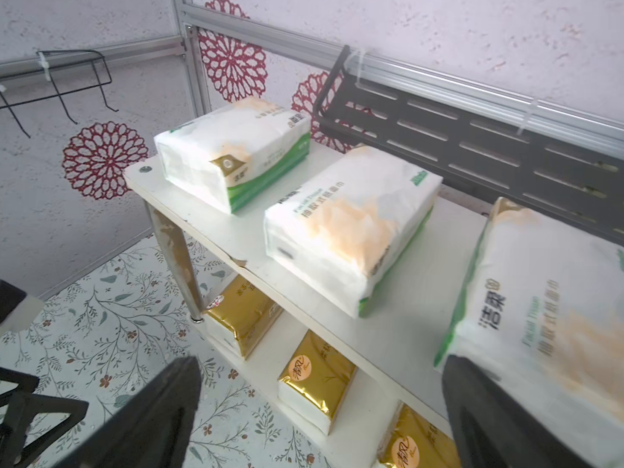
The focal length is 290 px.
> distance gripper fingertips→the inner white pack seen at [339, 229], in centimetres?
Roughly 10.6 cm.
> distance gripper fingertips→the outer white pack seen at [231, 150], in centimetres?
Roughly 20.3 cm.
